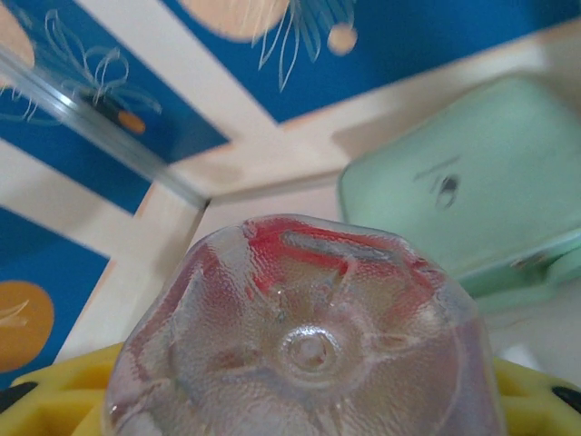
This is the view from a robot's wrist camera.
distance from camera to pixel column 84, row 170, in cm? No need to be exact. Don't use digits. Seventy-six centimetres.
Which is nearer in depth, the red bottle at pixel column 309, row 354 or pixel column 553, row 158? The red bottle at pixel column 309, row 354.
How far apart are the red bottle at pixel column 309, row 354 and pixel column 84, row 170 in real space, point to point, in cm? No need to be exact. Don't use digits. Eighty-two centimetres.
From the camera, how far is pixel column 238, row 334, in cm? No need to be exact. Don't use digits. Eight centimetres.
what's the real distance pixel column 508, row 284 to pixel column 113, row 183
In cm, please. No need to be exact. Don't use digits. Seventy-eight centimetres.
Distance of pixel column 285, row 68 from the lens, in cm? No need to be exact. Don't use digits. Fifty centimetres.
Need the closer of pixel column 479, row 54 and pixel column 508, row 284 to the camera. Pixel column 508, row 284.
